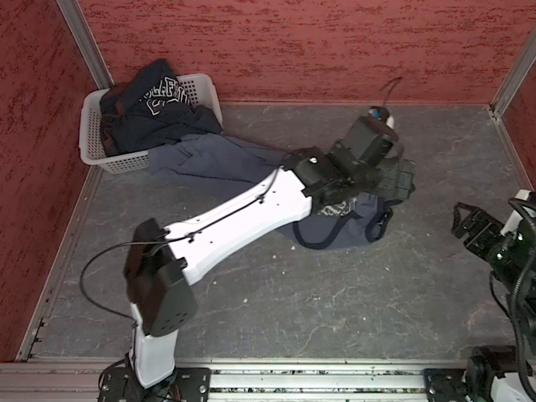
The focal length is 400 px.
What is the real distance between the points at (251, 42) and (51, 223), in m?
0.67
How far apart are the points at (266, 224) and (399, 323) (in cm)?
49.1
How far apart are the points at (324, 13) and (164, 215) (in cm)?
64.7
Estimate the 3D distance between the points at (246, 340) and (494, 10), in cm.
98.4
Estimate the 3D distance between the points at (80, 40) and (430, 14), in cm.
91.6
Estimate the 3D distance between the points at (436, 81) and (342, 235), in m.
0.57
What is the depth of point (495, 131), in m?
1.22
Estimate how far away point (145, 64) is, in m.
1.14
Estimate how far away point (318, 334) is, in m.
0.82
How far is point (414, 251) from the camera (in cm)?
94.2
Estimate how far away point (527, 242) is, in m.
0.56
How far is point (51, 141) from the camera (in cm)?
94.4
